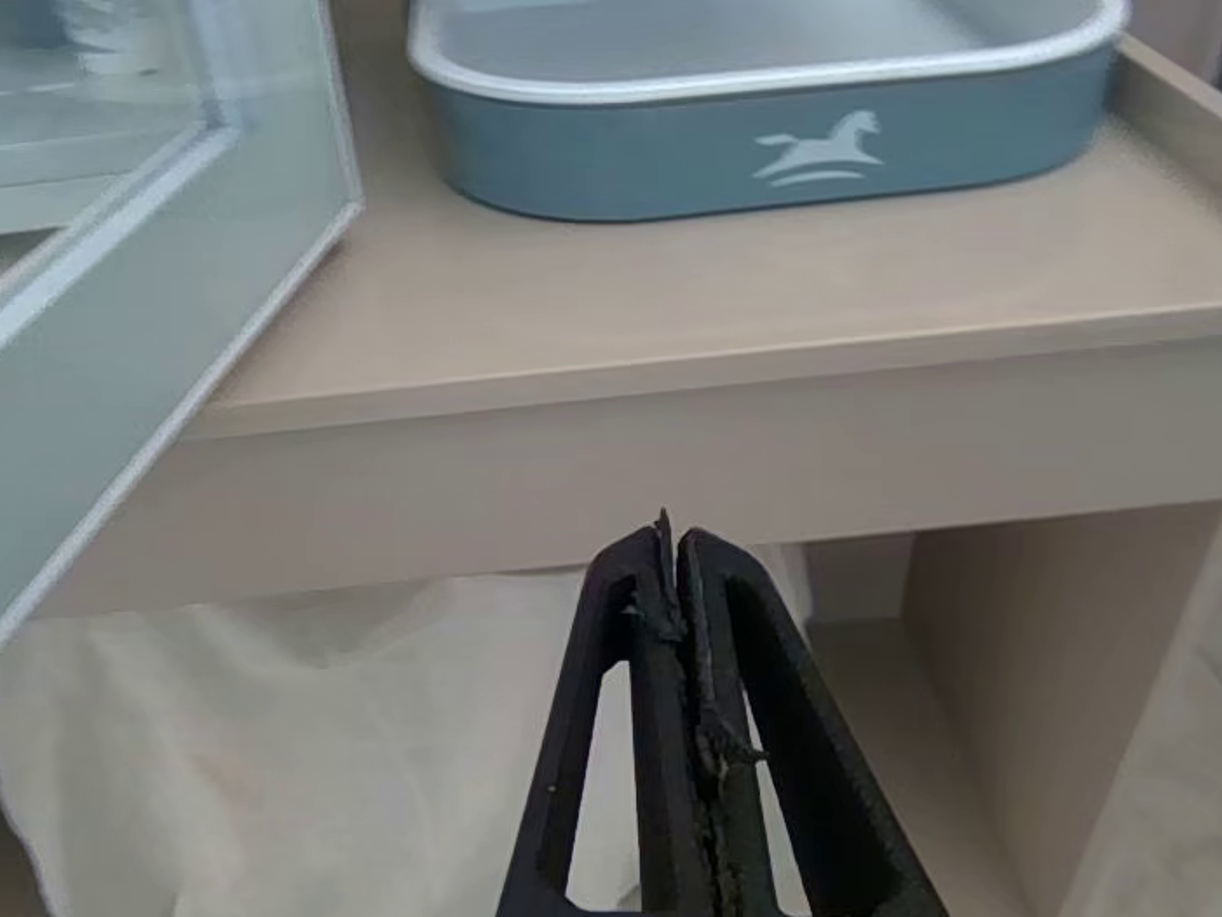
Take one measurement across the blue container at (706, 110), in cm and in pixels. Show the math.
Actual size ≈ 31.0 cm
Opposite edges: (436, 110), (1106, 110)
Size in pixels = 1106 - 436 = 670 px
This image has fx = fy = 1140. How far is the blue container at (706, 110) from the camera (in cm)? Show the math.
Distance from the camera = focal length * actual size / size in pixels = 1140 * 31.0 / 670 = 52.7 cm
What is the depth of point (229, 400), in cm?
42.5
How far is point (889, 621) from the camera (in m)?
1.00
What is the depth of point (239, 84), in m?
0.41
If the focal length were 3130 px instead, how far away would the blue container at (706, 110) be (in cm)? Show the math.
Distance from the camera = focal length * actual size / size in pixels = 3130 * 31.0 / 670 = 144.8 cm
